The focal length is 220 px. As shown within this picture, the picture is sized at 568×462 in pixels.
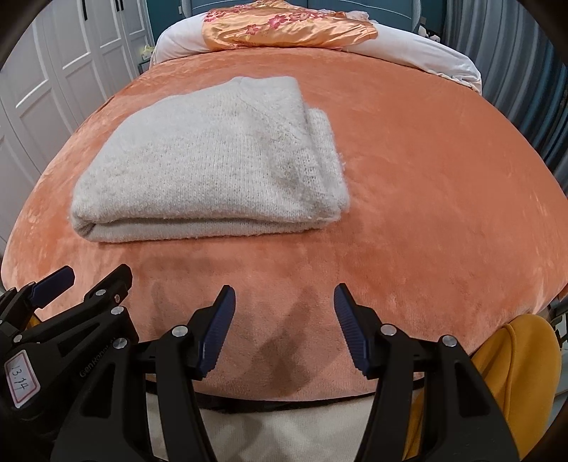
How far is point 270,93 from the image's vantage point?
0.579 ft

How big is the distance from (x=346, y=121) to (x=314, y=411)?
33.5 centimetres

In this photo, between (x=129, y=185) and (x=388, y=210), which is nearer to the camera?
(x=129, y=185)

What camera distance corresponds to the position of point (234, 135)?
16.2 cm

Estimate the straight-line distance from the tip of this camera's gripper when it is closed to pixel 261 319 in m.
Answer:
0.032

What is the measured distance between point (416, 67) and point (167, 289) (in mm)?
1119

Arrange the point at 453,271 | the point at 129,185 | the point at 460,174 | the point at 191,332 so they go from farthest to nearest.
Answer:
the point at 460,174 → the point at 453,271 → the point at 129,185 → the point at 191,332

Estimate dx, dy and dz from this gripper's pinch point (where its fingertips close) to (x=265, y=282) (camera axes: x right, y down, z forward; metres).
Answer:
(-0.015, 0.000, 0.027)

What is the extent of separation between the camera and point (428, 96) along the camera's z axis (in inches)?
15.60

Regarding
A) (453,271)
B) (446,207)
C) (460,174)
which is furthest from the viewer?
(460,174)

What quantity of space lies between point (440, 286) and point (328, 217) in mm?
119

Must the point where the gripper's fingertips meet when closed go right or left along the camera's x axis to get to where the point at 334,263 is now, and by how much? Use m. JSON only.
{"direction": "right", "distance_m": 0.038}

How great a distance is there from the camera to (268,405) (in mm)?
114

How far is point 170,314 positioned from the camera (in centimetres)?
14.0

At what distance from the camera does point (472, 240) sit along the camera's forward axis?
170 millimetres

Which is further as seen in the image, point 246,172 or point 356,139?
point 356,139

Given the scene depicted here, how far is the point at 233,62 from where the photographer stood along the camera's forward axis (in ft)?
1.695

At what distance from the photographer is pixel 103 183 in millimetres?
131

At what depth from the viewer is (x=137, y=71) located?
1.115m

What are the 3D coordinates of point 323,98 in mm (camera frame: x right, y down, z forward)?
(67, -227, 320)

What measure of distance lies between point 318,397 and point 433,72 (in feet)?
3.894

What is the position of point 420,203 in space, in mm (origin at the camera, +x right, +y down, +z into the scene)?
(141, -30, 195)

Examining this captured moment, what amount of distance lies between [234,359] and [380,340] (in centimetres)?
10.0

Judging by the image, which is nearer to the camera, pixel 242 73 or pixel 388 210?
pixel 388 210

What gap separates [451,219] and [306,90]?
1.068 feet

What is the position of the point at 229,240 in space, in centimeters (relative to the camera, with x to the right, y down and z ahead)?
(-4.4, 0.6, 17.4)

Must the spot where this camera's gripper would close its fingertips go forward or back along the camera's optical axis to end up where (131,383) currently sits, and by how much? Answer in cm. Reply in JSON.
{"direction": "back", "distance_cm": 8.3}
